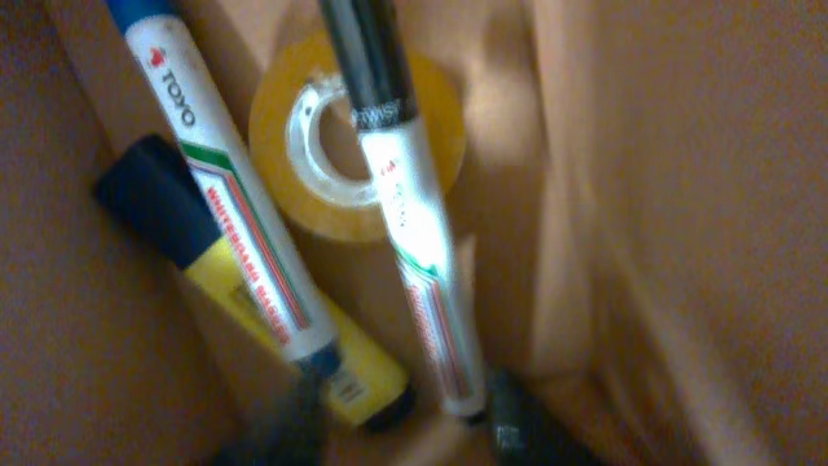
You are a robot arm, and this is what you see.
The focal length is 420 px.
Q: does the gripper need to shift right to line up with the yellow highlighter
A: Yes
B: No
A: B
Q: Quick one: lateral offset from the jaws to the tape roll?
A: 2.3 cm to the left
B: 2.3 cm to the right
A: A
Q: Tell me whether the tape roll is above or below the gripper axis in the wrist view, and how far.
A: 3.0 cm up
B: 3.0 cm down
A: A
